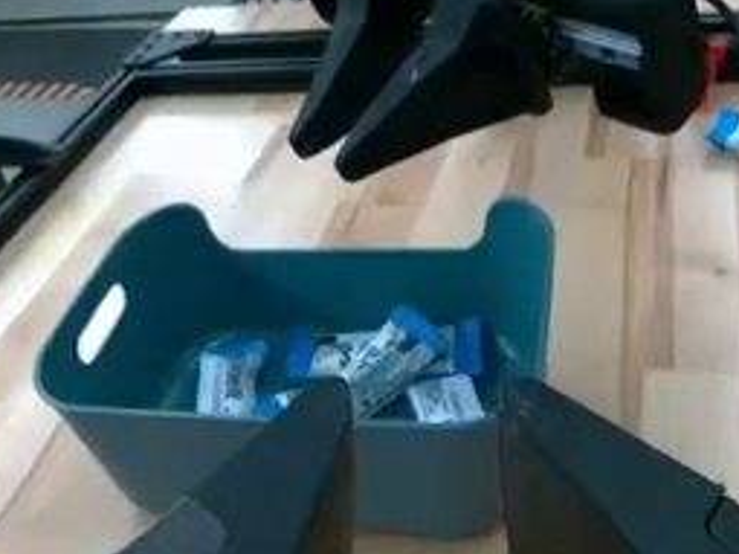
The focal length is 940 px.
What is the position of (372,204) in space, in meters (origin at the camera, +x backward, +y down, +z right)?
(-0.579, -0.045, 0.001)

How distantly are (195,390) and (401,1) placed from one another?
213mm

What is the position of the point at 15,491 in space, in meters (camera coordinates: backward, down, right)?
(-0.431, 0.099, -0.163)

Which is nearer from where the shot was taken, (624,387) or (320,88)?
(320,88)

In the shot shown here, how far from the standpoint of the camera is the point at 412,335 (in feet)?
1.436

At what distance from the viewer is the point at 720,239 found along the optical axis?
0.498m

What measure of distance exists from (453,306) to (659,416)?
0.105 meters

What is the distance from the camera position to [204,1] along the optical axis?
3.334 m

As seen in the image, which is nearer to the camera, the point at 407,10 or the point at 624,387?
the point at 407,10

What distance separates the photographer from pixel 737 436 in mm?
395

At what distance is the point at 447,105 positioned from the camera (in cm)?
32.9

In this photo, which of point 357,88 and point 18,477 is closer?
point 357,88

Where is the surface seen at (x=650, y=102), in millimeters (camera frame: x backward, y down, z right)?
(-308, -57, 92)

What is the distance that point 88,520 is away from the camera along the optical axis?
1.351 feet

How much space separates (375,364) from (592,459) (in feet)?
1.148

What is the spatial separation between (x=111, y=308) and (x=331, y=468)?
0.367m

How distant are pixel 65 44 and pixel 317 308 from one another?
3.049m

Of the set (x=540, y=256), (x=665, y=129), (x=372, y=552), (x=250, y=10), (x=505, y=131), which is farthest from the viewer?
(x=250, y=10)

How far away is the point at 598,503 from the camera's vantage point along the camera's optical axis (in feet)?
0.249

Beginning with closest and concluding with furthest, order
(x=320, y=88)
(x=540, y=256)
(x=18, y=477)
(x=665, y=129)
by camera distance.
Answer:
(x=665, y=129) → (x=320, y=88) → (x=540, y=256) → (x=18, y=477)

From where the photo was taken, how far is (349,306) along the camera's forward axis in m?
0.464

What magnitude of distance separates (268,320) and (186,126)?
0.894 feet

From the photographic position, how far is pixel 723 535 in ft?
0.228
